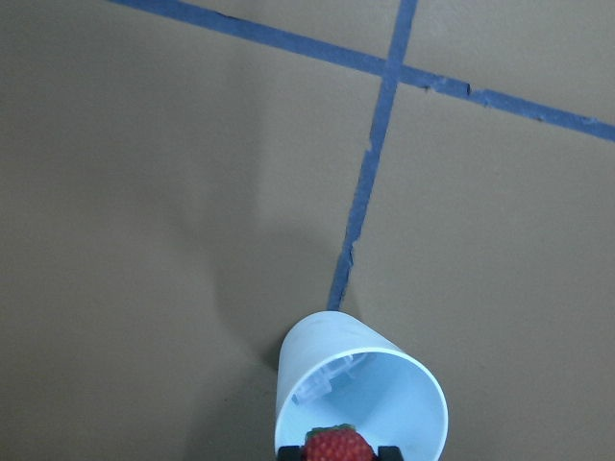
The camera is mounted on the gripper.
- What's the distance from my viewpoint to the surface at (575, 60)? Answer in a sentence.
- The depth is 27.0 cm.
- Where along the depth axis is the surface at (458, 107), counting from the camera? Tell me briefly.
- Roughly 26.4 cm.
- what depth is the cup near (404, 383) at
Answer in a sentence.
- The cup near (404, 383) sits about 23.0 cm away.
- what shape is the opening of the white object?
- The opening is round.
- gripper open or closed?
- Can't tell, the jaws aren't clearly visible.
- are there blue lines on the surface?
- Yes, blue lines cross the surface.
